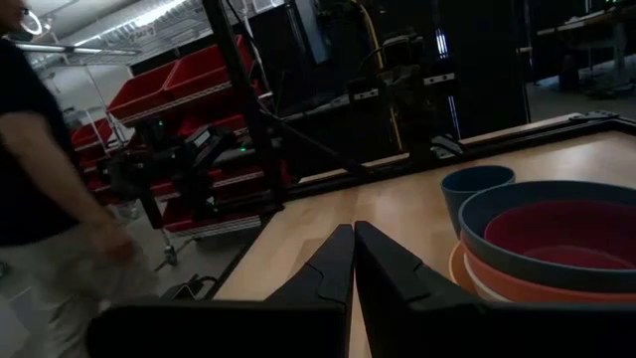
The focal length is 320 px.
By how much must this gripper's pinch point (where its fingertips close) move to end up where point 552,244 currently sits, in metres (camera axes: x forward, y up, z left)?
(0.195, -0.042, -0.210)

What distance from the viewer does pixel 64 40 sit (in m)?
3.735

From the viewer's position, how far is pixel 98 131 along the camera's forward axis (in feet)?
11.601

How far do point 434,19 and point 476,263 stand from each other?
8.684 feet

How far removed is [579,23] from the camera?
3.600 metres

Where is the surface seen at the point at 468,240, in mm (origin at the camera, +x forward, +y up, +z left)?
(243, -45, -112)

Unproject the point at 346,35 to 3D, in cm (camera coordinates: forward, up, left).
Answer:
(134.8, 60.8, -11.1)

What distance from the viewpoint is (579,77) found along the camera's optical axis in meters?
3.847

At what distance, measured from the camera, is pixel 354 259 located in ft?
0.262

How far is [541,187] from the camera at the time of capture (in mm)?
313

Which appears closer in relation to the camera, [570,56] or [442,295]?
[442,295]

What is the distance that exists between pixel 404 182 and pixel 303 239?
0.879 ft

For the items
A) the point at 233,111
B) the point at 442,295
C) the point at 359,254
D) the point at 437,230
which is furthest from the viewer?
the point at 233,111

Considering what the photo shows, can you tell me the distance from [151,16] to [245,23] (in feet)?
6.715

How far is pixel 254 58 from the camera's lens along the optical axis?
236.1 cm

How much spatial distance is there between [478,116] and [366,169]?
2.169 m

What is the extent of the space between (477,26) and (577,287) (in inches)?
108.24

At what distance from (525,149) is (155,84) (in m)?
2.402

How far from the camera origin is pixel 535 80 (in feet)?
13.372

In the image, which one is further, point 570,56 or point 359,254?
point 570,56

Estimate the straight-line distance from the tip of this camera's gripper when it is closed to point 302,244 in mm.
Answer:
486

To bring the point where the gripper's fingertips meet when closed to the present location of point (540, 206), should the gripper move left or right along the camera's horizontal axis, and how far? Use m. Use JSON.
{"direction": "right", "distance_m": 0.203}

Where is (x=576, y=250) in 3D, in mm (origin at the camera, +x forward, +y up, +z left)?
(292, -63, -235)

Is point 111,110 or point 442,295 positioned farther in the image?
point 111,110

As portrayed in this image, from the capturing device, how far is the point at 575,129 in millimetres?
660

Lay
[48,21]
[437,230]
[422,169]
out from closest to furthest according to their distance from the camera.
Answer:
[437,230]
[422,169]
[48,21]

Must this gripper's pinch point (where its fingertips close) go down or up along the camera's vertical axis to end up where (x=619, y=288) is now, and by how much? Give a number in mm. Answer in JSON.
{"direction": "down", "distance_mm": 44}
